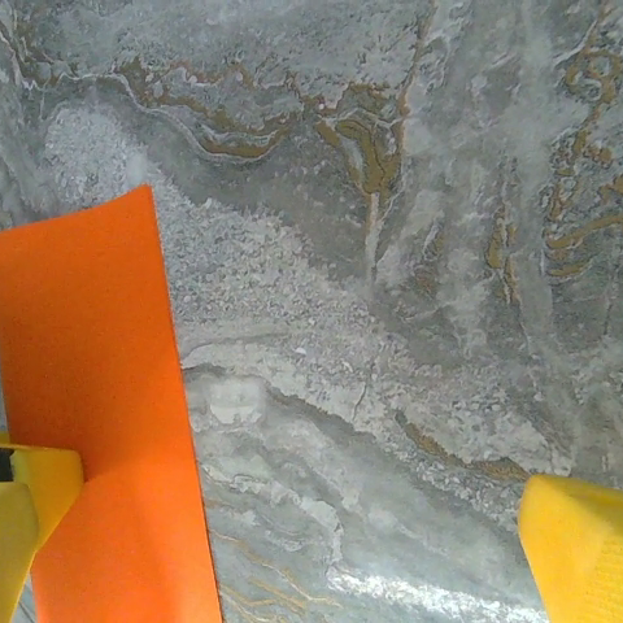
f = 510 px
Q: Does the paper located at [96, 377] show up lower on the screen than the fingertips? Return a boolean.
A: False
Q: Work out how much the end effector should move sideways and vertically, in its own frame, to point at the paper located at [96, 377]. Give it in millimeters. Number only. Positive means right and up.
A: -72, -39
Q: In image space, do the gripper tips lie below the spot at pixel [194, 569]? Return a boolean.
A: False
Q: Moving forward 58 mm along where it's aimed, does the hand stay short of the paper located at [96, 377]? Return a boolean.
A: True
